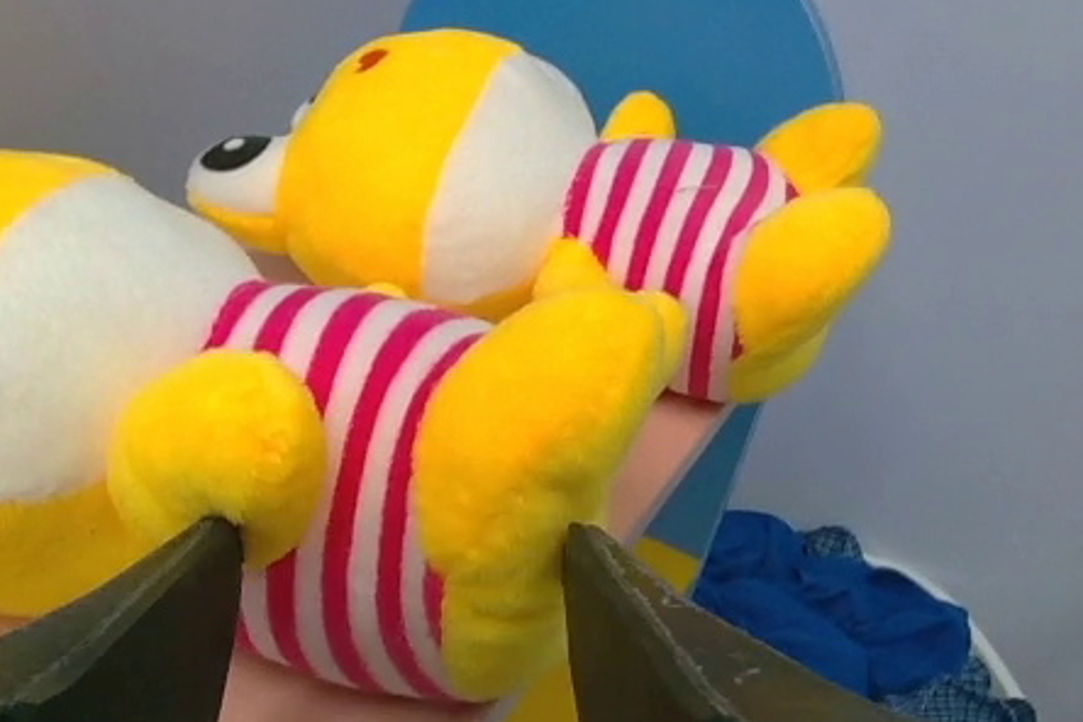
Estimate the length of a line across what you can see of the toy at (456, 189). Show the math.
Physical span ≈ 19.6 cm
Edges: (217, 144), (871, 269)
Apparent span = √((871 − 217)² + (269 − 144)²) = 666 px
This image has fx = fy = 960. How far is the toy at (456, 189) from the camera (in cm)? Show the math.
Depth = focal length × physical span / apparent span = 960 × 19.6 / 666 = 28.3 cm
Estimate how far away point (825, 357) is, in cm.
73.2
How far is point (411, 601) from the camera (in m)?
0.15
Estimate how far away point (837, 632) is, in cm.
60.6
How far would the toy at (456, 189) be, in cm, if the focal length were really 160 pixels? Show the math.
Depth = focal length × physical span / apparent span = 160 × 19.6 / 666 = 4.7 cm
